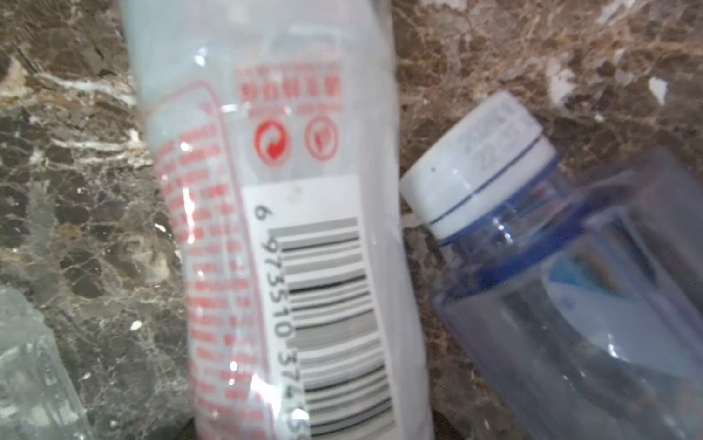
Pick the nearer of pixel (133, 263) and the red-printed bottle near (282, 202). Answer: The red-printed bottle near (282, 202).
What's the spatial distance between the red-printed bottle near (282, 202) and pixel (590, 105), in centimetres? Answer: Approx. 11.5 cm.
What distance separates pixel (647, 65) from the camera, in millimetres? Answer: Approx. 120 mm.
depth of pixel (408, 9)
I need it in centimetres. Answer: Approx. 12.0 cm.
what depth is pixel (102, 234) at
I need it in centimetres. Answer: Approx. 10.6 cm.
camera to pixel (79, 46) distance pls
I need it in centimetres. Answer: Approx. 11.4 cm.
